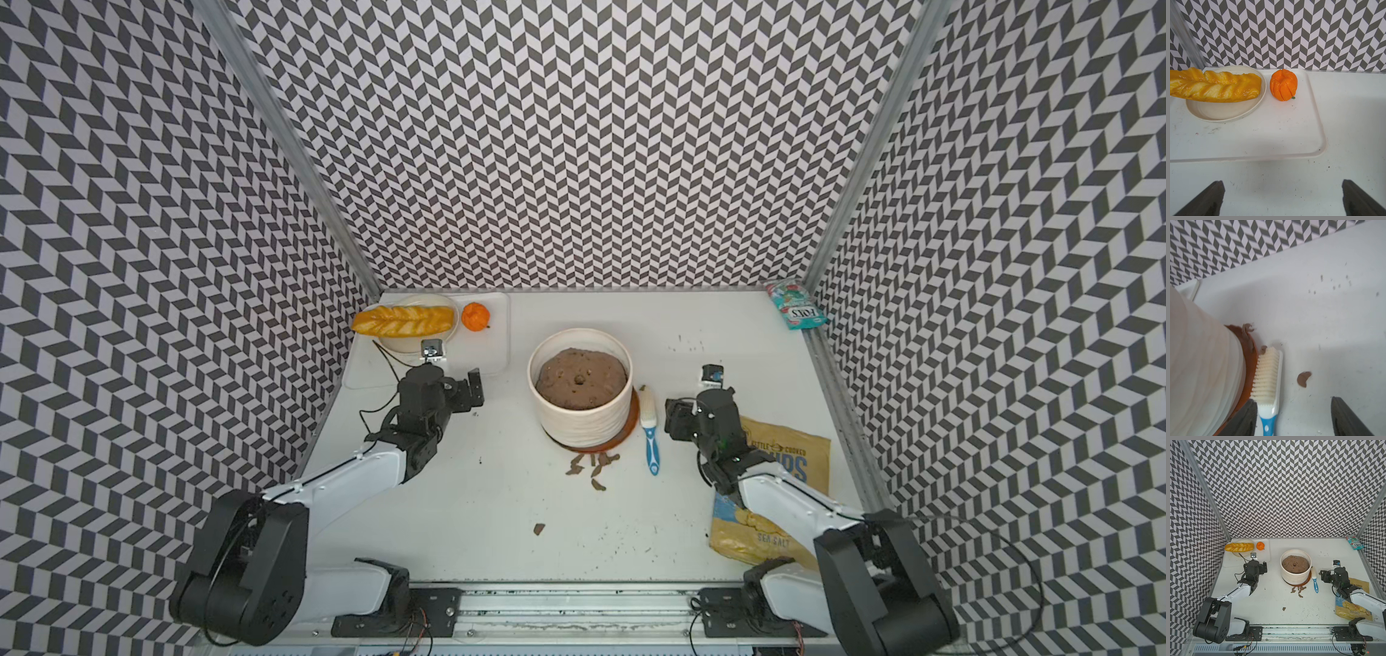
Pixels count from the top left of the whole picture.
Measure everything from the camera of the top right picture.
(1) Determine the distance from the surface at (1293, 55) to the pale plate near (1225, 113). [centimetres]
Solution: 28.5 cm
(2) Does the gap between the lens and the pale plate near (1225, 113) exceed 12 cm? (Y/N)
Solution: Y
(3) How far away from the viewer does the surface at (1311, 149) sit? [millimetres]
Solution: 242 mm
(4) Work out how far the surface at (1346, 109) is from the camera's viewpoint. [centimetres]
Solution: 31.4 cm
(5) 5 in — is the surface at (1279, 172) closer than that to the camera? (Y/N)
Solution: N
